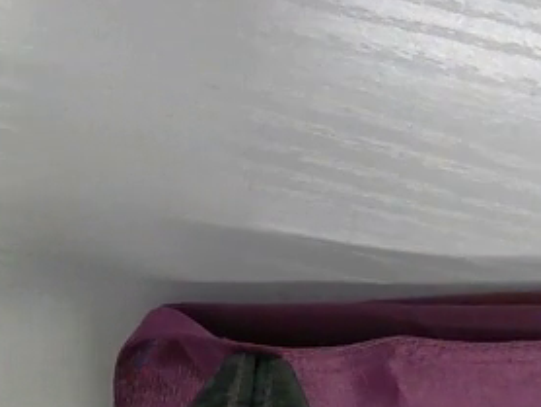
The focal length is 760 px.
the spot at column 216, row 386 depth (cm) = 12.1
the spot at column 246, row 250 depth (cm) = 17.1
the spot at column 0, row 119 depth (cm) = 15.2
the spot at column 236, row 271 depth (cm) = 17.2
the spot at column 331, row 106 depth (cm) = 16.5
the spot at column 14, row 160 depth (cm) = 15.5
